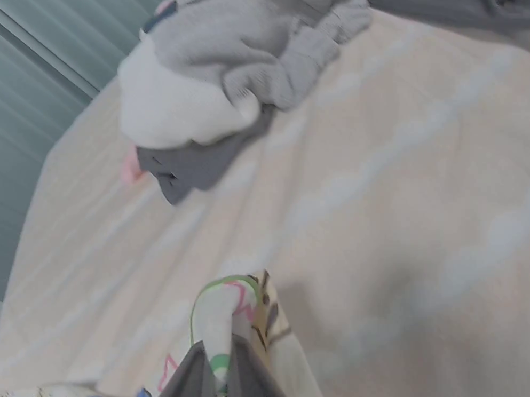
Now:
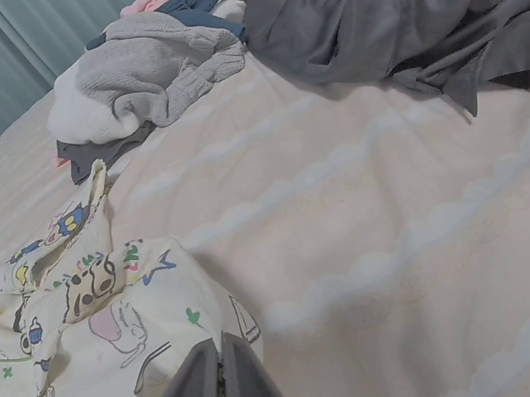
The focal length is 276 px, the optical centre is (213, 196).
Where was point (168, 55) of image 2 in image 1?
[275, 14]
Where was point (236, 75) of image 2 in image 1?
[367, 33]
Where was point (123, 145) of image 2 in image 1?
[240, 141]
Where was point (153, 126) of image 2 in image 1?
[274, 110]
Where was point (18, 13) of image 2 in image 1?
[43, 28]
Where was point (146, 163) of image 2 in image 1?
[293, 161]
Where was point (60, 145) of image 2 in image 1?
[143, 152]
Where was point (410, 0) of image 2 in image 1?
moved
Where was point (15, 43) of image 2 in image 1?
[45, 60]
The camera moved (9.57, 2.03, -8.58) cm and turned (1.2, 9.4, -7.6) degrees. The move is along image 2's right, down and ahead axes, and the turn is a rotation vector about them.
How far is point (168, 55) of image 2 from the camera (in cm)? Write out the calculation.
Match in image 1: (275, 14)
Lens distortion: too large to triangulate
Estimated depth ≈ 30.7 cm
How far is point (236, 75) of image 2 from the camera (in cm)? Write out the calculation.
Match in image 1: (367, 33)
Lens distortion: too large to triangulate
Estimated depth ≈ 31.4 cm
